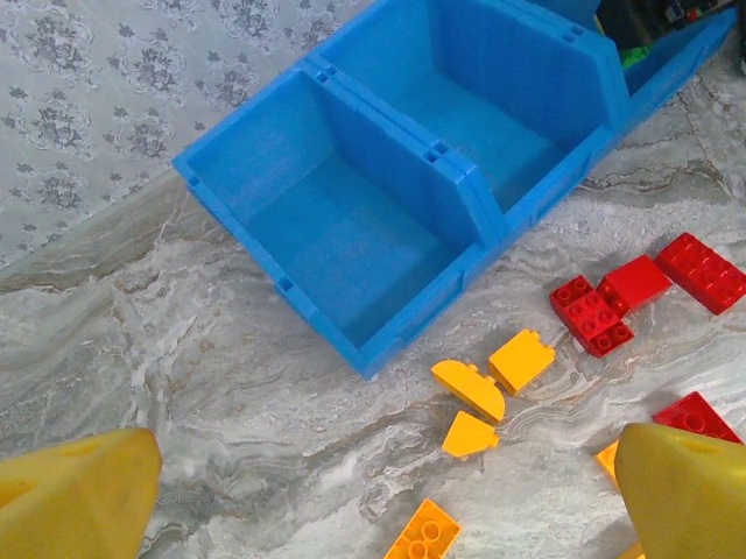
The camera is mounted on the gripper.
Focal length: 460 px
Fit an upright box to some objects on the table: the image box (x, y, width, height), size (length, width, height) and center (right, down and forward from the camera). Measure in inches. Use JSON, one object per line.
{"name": "red toy block", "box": [550, 276, 84, 82], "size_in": [2.4, 1.5, 0.9], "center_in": [6.8, 1.3, 14.4]}

